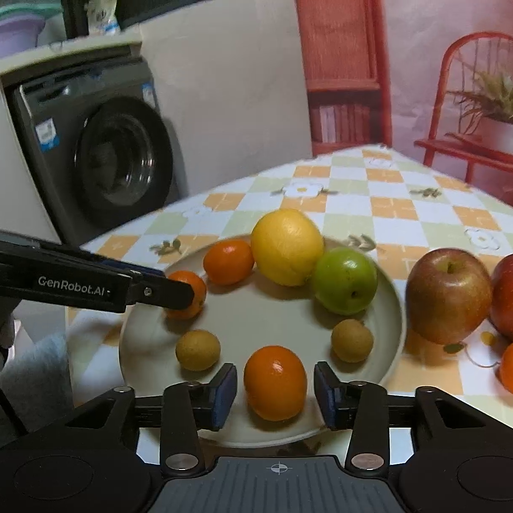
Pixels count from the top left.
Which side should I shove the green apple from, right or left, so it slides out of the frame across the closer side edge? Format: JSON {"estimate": "left"}
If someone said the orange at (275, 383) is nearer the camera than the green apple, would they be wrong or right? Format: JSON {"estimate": "right"}
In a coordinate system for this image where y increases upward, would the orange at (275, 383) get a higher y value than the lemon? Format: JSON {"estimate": "no"}
